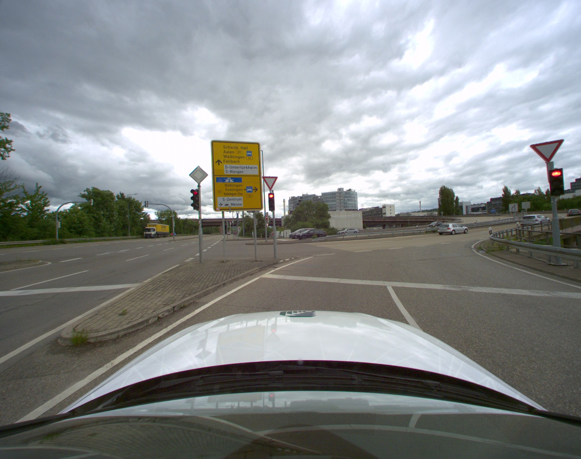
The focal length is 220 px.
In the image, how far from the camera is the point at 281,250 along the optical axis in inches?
638

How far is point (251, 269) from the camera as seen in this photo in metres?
7.56

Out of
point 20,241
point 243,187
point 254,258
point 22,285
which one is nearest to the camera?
point 22,285

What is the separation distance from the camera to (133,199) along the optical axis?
56.5 m

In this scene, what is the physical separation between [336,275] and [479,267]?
5450 millimetres

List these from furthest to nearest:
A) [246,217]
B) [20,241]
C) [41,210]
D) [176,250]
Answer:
[246,217], [41,210], [20,241], [176,250]

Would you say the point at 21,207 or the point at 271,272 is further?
the point at 21,207

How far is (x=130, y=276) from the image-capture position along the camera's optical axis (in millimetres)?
7525

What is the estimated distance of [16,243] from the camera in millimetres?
24606

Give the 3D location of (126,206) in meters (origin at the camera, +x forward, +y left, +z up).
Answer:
(53.61, 41.34, 5.29)

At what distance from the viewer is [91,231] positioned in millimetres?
39845

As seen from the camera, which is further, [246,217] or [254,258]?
[246,217]

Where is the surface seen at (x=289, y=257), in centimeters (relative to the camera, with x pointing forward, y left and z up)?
(1111, 24, -149)

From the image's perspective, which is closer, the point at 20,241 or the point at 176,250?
the point at 176,250

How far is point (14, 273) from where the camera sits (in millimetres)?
8493

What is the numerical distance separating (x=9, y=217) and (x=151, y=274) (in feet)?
108

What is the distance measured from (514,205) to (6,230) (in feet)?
262

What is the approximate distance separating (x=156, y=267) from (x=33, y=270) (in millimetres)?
4852

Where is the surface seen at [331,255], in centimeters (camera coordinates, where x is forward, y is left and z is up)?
(1272, -218, -155)

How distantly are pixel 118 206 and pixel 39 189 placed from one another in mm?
18097

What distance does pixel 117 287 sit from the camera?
237 inches

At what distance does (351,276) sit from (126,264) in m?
10.6

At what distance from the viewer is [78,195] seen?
1562 inches
